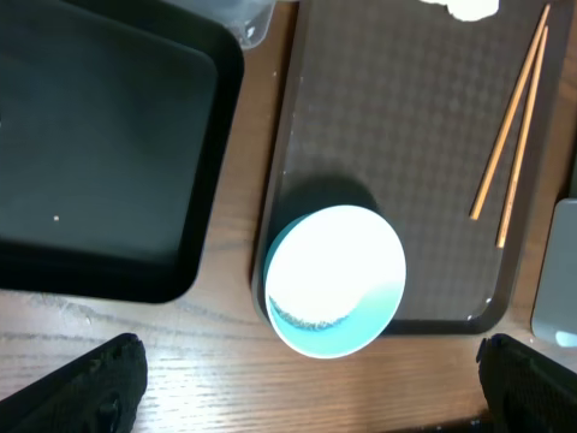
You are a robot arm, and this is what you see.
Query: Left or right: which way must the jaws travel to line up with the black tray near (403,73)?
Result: right
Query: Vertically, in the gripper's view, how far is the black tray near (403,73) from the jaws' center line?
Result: up by 0.033m
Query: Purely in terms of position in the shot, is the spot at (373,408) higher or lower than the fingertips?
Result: lower
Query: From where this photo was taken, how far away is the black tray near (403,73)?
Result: 0.350m
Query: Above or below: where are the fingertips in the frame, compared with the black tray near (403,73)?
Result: below
